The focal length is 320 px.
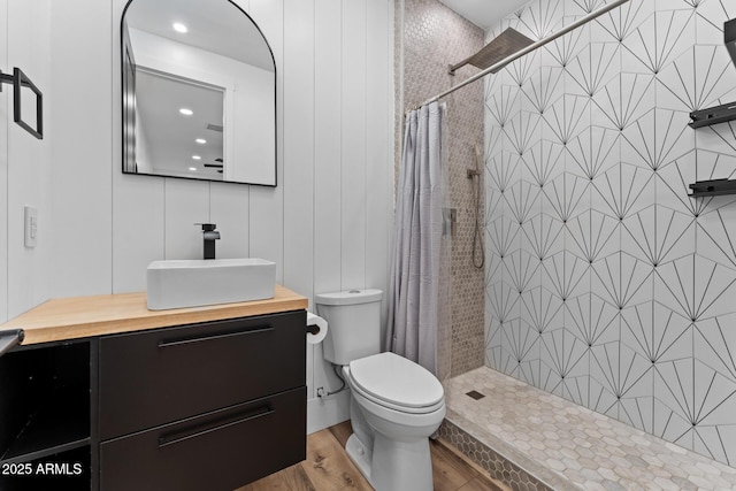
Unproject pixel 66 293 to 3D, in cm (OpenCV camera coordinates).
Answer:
(-115, 18, 121)

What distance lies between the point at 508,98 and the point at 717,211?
4.49 feet

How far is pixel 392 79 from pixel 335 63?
0.43m

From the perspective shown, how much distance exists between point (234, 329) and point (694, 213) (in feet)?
6.97

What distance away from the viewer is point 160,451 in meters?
0.96

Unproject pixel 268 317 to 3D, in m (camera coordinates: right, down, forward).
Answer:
(-0.36, 0.26, 1.14)

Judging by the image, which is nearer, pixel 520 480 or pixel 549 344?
pixel 520 480

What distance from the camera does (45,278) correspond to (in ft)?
3.77

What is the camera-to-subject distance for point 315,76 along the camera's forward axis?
5.80 ft

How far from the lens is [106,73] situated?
49.8 inches

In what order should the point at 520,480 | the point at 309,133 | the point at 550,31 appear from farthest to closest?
the point at 550,31
the point at 309,133
the point at 520,480

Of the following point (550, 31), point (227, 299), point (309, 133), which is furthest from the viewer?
point (550, 31)

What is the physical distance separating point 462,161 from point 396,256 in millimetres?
889

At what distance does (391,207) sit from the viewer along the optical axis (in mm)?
2066

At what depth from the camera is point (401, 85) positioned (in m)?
2.04

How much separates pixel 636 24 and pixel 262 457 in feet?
8.92

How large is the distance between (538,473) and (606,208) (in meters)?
1.44

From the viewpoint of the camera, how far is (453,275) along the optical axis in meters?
2.23

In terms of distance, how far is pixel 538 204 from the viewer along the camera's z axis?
7.06 feet

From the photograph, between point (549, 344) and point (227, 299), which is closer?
point (227, 299)

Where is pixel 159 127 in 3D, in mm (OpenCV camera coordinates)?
(-903, -512, 1372)

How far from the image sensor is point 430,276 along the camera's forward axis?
1742 mm

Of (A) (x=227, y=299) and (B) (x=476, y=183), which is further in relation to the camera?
(B) (x=476, y=183)
